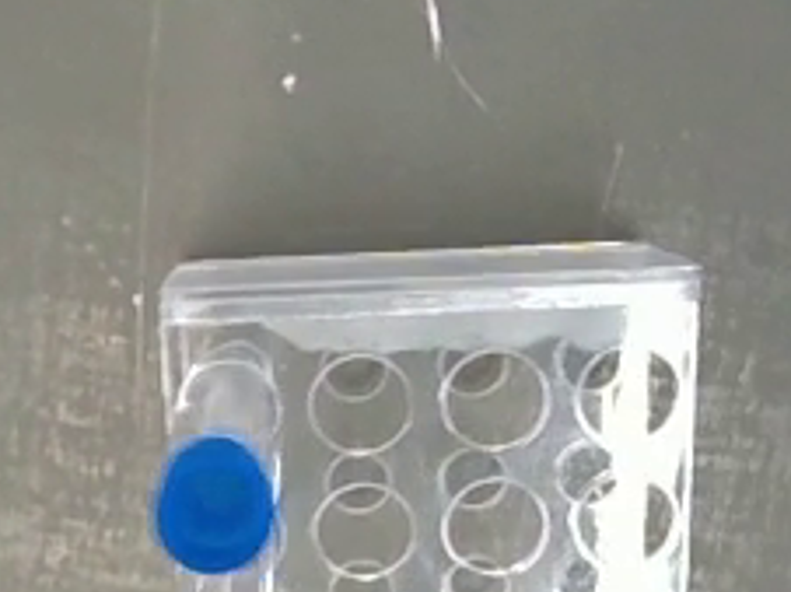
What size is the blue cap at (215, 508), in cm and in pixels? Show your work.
Physical size: about 1.3 cm
Edges: (215, 436), (215, 572)
Size in the image = 572 - 436 = 136 px
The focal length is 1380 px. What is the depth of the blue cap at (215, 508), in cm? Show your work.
Depth = focal length * physical size / size in the image = 1380 * 1.3 / 136 = 13.2 cm
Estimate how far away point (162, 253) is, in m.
0.22
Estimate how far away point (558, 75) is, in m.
0.22
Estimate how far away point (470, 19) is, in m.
0.21
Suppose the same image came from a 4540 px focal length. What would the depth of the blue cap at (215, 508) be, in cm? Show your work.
Depth = focal length * physical size / size in the image = 4540 * 1.3 / 136 = 43.4 cm
